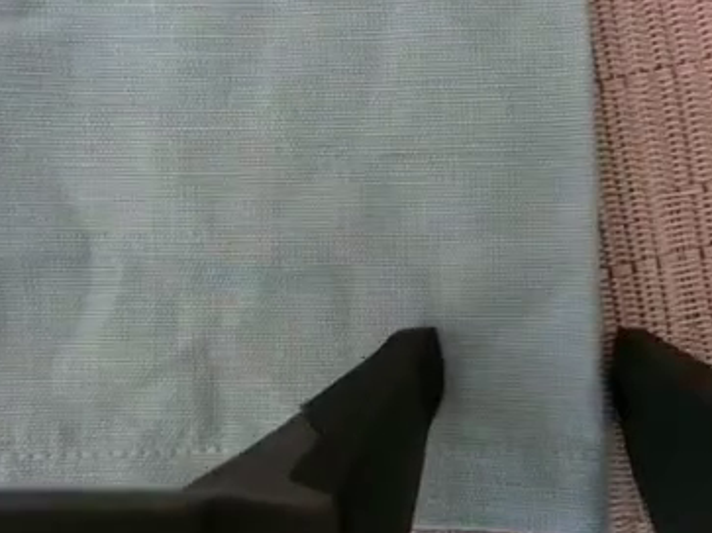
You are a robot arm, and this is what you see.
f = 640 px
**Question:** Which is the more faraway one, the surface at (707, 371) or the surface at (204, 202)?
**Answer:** The surface at (204, 202)

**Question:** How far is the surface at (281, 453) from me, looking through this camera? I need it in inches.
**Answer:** About 3 inches

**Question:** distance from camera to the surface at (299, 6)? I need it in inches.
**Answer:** About 4 inches

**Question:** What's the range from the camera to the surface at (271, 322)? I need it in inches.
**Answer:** About 5 inches

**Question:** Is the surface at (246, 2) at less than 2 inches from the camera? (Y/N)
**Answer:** N

